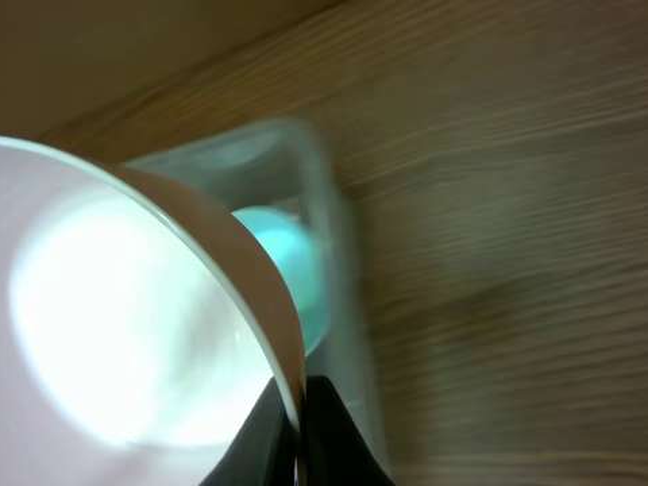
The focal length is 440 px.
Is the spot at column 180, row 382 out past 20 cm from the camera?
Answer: No.
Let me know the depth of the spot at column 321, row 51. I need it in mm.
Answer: Somewhere near 383 mm.
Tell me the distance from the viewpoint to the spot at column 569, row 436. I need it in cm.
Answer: It's 30.8 cm away.
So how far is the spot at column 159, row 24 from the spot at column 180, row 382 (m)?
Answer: I'd say 0.341 m.
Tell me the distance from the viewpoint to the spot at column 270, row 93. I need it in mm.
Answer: 396 mm, roughly.
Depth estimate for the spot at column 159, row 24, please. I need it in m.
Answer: That's 0.364 m.
